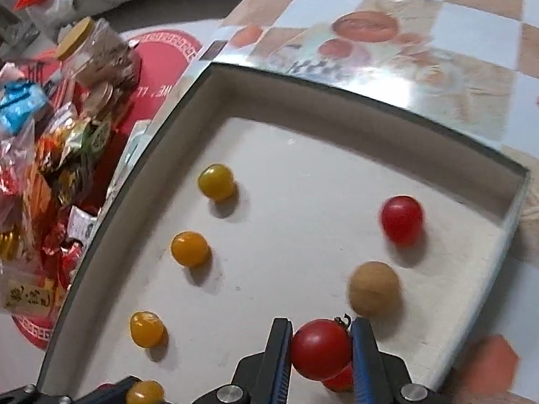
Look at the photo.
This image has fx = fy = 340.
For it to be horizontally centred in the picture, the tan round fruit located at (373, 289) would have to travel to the left.
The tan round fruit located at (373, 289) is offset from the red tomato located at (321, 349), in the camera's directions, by 23 millimeters to the right, 15 millimeters up and 38 millimeters forward.
